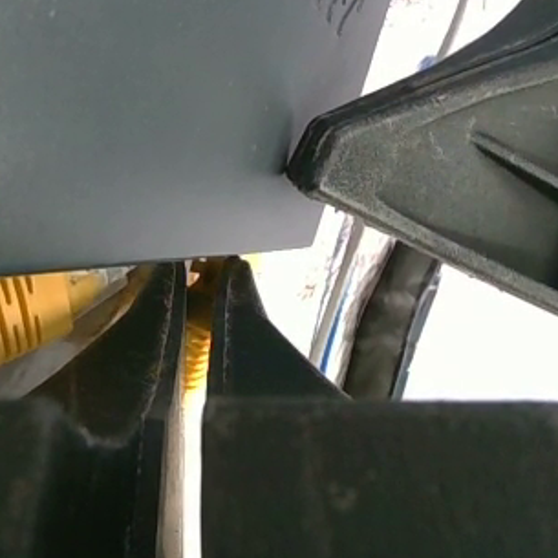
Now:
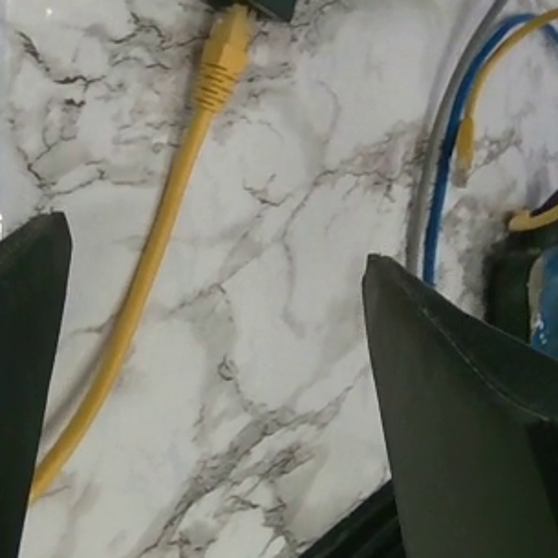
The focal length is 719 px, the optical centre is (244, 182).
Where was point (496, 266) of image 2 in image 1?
[369, 309]
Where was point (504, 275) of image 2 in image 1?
[378, 322]
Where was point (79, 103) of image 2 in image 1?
hidden
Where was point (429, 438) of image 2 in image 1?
on the gripper
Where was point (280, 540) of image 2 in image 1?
out of view
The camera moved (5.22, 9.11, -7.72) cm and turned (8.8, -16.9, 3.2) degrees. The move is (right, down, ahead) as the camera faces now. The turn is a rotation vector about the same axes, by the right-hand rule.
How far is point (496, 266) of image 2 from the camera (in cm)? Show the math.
Match in image 1: (369, 309)
Lens distortion: small
Without the rotation = (369, 309) rotated by (-8.8, 16.9, -3.2) degrees = (630, 433)
Disparity in y = 433 - 266 = 167 px
Pixels from centre = 433 - 182 = 251 px
Depth = (focal length * move down - pixels from centre * move ahead) / disparity = (719 * 9.11 - 251 * (-7.72)) / 167 = (6550.09 - (-1937.72)) / 167 = 8487.81 / 167 = 50.8 cm
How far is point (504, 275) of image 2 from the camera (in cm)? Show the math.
Match in image 1: (378, 322)
Lens distortion: small
Without the rotation = (378, 322) rotated by (-8.8, 16.9, -3.2) degrees = (643, 449)
Disparity in y = 449 - 275 = 174 px
Pixels from centre = 449 - 182 = 267 px
Depth = (focal length * move down - pixels from centre * move ahead) / disparity = (719 * 9.11 - 267 * (-7.72)) / 174 = (6550.09 - (-2061.24)) / 174 = 8611.33 / 174 = 49.5 cm
